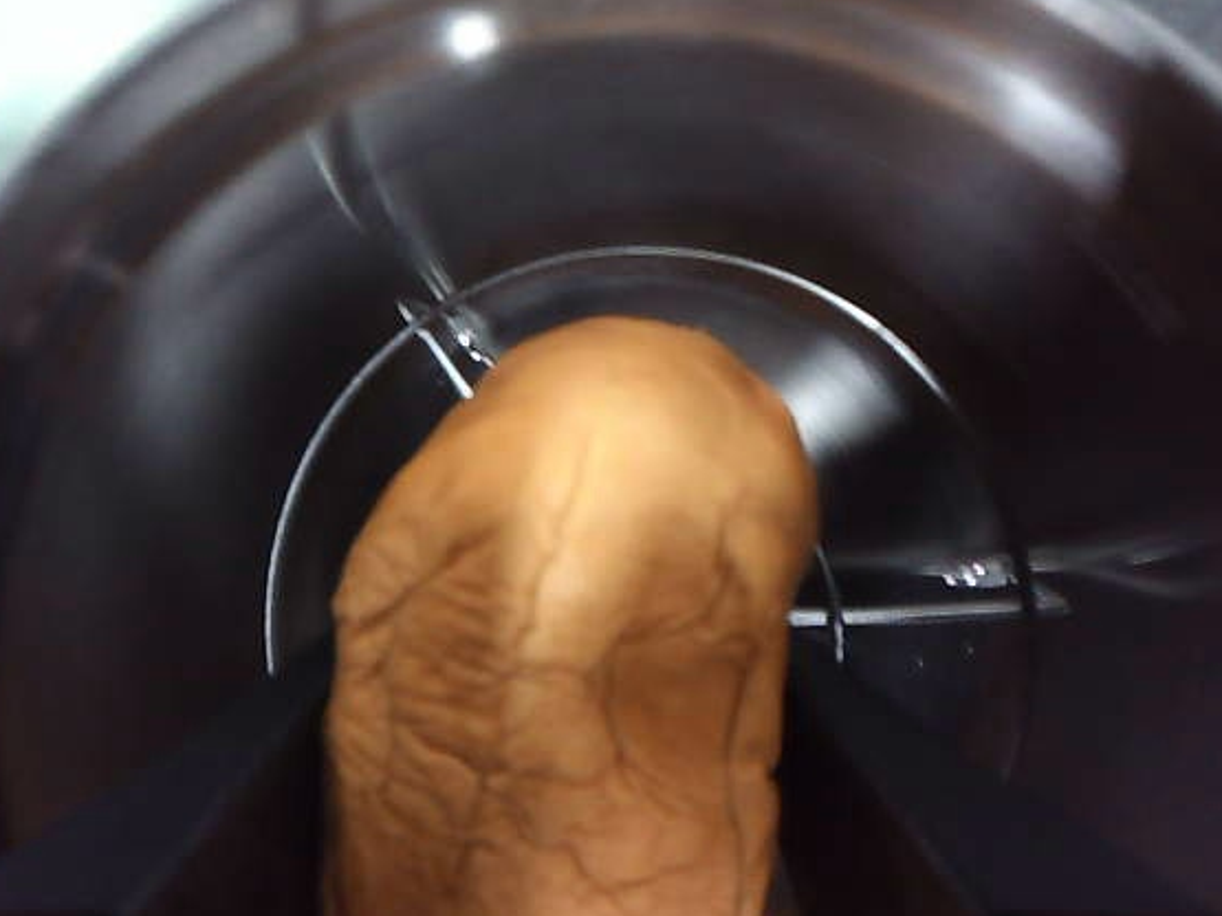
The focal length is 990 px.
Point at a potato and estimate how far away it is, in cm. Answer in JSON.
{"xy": [571, 637], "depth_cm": 9.0}
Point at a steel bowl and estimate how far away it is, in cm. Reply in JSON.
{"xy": [95, 441], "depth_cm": 13.6}
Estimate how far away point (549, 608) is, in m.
0.091
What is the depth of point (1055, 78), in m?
0.128
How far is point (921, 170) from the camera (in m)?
0.134
